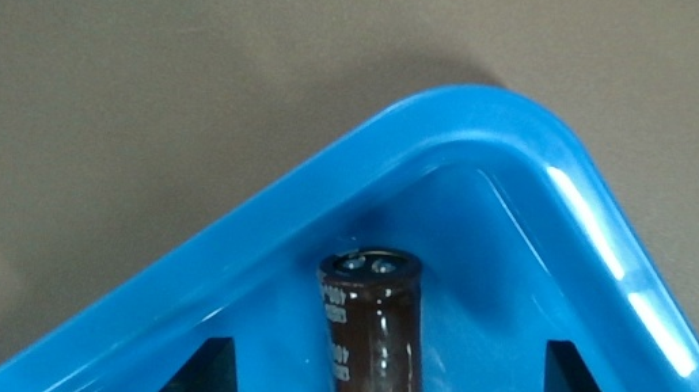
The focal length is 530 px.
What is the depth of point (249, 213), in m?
0.131
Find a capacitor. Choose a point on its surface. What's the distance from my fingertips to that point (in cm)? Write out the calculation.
Where the fingertips would meet: at (390, 368), depth ≈ 16.4 cm
Capacitor: at (372, 361), depth ≈ 13.9 cm
Ahead = object depth - fingertip depth = 13.9 - 16.4 = -2.5 cm
Right of the fingertips ≈ -0.3 cm
Down from the fingertips ≈ -1.2 cm
Total distance = √(ahead² + right² + down²) = √((-2.5)² + (-0.3)² + (-1.2)²) = 2.8 cm
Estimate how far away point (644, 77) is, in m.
0.159
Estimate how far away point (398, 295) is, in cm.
13.7
